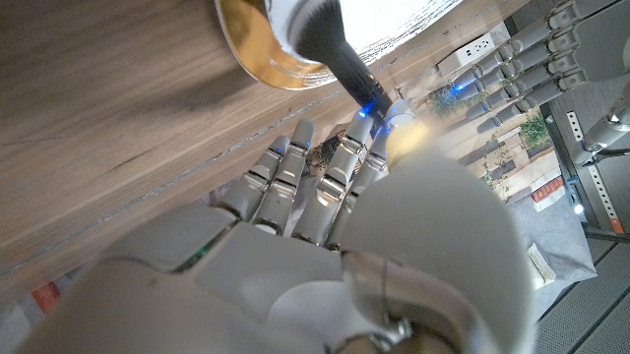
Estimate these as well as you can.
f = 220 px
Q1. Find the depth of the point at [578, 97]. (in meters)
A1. Somewhere near 1.378 m.

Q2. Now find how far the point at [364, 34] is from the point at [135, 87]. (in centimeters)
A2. Around 17.2 cm.

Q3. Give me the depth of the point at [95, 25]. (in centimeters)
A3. 7.9 cm.

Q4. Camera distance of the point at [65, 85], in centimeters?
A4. That's 9.3 cm.

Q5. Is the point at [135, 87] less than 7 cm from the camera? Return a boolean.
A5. False

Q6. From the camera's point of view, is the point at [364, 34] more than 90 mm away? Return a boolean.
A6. True

